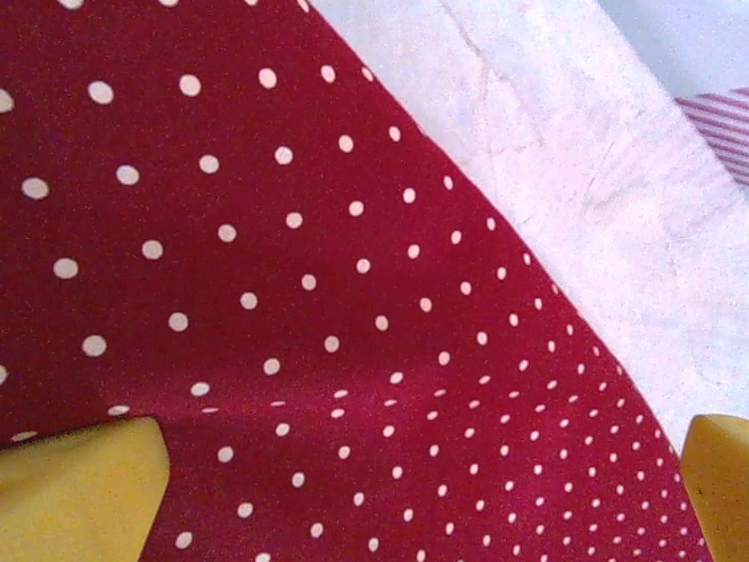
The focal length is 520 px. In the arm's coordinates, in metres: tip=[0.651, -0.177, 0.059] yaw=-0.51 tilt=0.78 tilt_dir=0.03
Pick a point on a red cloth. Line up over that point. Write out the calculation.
Red cloth: at (266, 258)
Going straight down, the gripper lands at: (346, 403)
Gap right in the picture ≈ -0.018 m
Gap up in the picture ≈ 0.032 m
Picture right, in the arm's axes = (cos(yaw), sin(yaw)) = (cos(-0.51), sin(-0.51)) = (0.873, -0.488)
Picture up, in the arm's axes = (-sin(yaw), cos(yaw)) = (0.488, 0.873)
Move = gap right · picture right + gap up · picture up = -0.018 · (0.873, -0.488) + 0.032 · (0.488, 0.873) = (0.000, 0.037) m
New position = tip + move = (0.651, -0.177) + (0.000, 0.037) = (0.651, -0.140) m
Distance to move = √(0.000² + 0.037²) = 0.037 m
Already lined up (within 0.02 m)? 0.037 ≥ 0.02, so no
